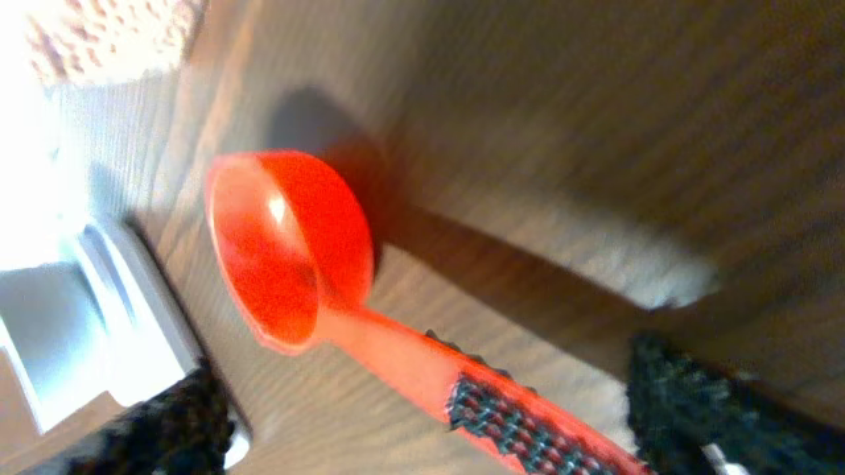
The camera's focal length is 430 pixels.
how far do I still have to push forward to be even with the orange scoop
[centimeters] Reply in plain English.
Approx. 3.2cm.
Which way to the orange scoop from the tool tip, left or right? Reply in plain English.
Should be left.
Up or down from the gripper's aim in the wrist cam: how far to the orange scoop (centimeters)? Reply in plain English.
It's 0.8cm up.
